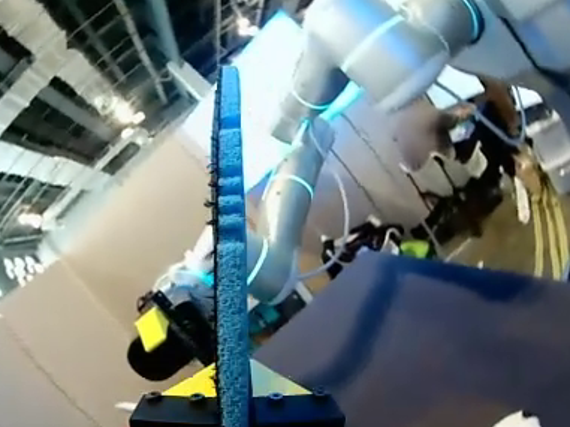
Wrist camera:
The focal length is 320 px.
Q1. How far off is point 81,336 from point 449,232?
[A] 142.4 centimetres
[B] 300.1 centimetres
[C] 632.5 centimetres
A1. [B] 300.1 centimetres

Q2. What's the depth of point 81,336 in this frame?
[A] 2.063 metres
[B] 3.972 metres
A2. [A] 2.063 metres

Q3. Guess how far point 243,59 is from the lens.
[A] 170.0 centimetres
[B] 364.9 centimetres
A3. [A] 170.0 centimetres

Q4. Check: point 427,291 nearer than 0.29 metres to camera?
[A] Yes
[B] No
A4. [B] No

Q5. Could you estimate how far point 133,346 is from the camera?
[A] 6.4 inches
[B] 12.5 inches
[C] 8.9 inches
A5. [B] 12.5 inches

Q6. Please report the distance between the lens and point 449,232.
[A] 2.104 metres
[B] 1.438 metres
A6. [A] 2.104 metres

